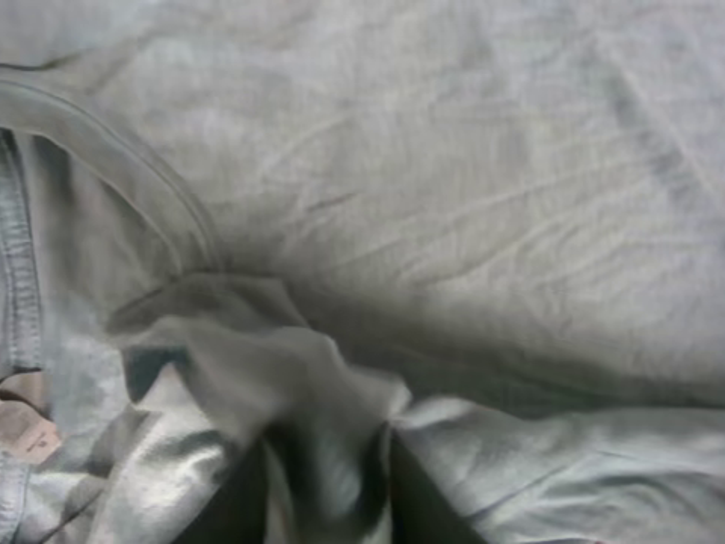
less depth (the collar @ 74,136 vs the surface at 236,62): The collar @ 74,136
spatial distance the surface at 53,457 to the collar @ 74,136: 108 mm
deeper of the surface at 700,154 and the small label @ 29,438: The surface at 700,154
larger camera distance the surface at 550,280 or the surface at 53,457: The surface at 550,280
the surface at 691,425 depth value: 250 mm
